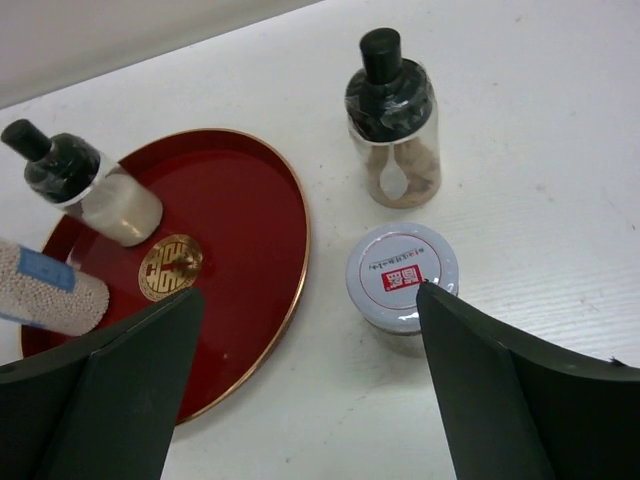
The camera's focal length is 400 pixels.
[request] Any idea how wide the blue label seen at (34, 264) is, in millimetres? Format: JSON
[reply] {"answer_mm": 20}
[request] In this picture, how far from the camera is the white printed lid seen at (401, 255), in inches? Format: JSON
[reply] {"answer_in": 8.5}
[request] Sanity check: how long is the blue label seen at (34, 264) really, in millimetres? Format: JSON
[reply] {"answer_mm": 48}
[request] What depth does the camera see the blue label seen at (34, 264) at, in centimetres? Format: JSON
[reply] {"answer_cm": 31.2}
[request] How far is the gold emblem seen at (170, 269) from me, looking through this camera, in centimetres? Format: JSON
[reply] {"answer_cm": 37.7}
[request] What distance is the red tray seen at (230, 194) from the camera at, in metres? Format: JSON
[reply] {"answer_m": 0.398}
